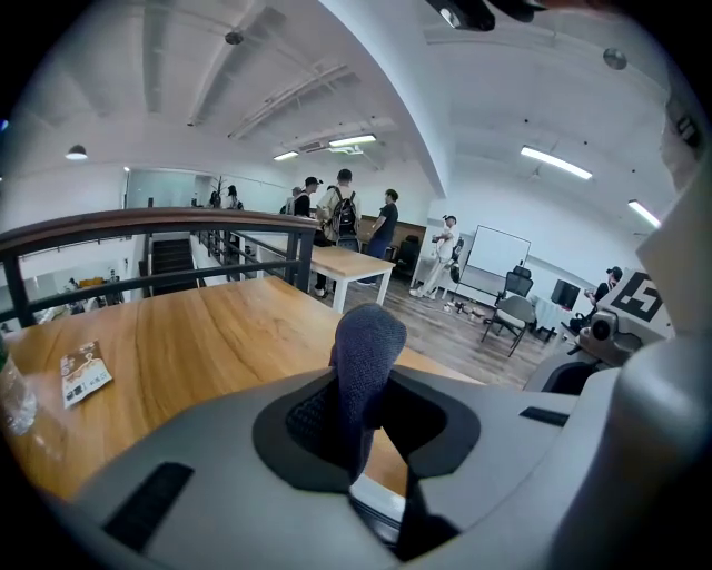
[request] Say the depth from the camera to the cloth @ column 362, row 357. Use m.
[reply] Close to 0.08 m.
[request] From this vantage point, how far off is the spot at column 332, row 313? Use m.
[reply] 0.48 m or so.
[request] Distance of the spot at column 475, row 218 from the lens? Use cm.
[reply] The depth is 301 cm.
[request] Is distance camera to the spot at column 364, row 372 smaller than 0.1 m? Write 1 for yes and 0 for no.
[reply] 1
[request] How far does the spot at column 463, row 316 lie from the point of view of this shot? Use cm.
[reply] 260 cm, roughly.
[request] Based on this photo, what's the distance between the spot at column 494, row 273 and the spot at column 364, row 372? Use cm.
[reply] Just about 411 cm.
